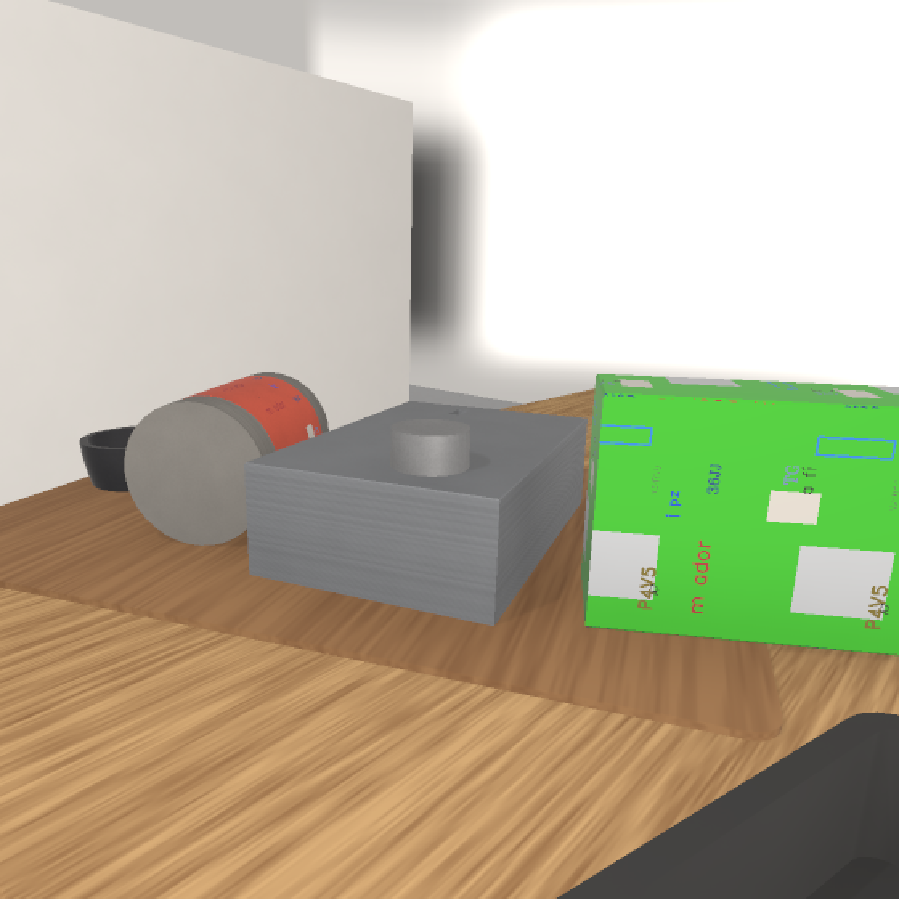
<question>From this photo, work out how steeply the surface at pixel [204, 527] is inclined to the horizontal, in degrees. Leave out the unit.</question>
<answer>90</answer>
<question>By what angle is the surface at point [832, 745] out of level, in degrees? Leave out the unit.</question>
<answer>0</answer>
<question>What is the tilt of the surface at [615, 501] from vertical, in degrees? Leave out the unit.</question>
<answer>0</answer>
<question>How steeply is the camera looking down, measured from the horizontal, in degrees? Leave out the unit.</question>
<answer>14</answer>
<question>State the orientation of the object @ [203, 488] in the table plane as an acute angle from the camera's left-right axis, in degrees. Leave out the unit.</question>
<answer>82</answer>
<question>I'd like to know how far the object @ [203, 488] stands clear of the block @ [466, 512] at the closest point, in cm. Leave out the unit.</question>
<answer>0.7</answer>
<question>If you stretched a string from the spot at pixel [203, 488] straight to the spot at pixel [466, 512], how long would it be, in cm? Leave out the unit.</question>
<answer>12.8</answer>
